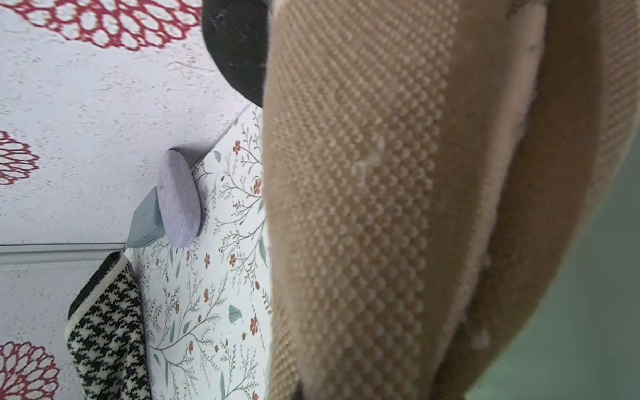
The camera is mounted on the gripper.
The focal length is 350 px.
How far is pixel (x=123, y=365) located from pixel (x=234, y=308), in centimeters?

The distance of pixel (x=123, y=365) from pixel (x=234, y=308) is about 36.4 centimeters.

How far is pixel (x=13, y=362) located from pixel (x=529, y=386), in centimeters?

The distance of pixel (x=13, y=362) from pixel (x=529, y=386) is about 97.3 centimeters.

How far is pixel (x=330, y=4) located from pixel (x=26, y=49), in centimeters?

The distance of pixel (x=330, y=4) from pixel (x=26, y=49) is about 43.4 centimeters.

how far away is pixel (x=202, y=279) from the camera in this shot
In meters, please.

The estimated depth of pixel (x=202, y=279) from the camera is 0.512 meters.

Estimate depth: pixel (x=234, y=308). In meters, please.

The depth of pixel (x=234, y=308) is 0.429 meters.

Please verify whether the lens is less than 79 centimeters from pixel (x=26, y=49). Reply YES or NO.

YES

